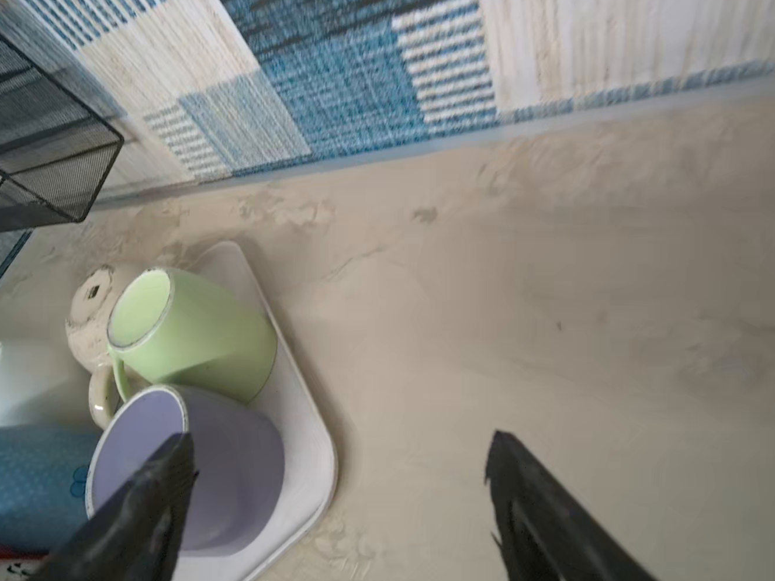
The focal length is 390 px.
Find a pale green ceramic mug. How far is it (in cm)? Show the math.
Position in the image: (186, 335)
Edge pixels: (107, 332), (276, 337)
Size in pixels = √((276 − 107)² + (337 − 332)²) = 169 px
Real size ≈ 12.2 cm
Depth = focal length × real size ÷ size in pixels = 390 × 12.2 ÷ 169 = 28.2 cm
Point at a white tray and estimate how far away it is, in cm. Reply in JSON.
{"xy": [284, 401], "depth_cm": 30.6}
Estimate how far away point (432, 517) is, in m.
0.223
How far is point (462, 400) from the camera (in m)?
0.248
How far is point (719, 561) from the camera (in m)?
0.169
